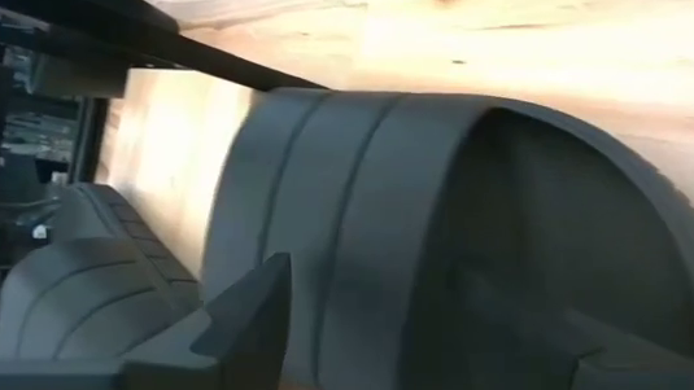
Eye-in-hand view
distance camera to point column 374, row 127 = 0.115 m
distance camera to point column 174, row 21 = 0.383 m
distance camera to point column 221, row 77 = 0.153 m
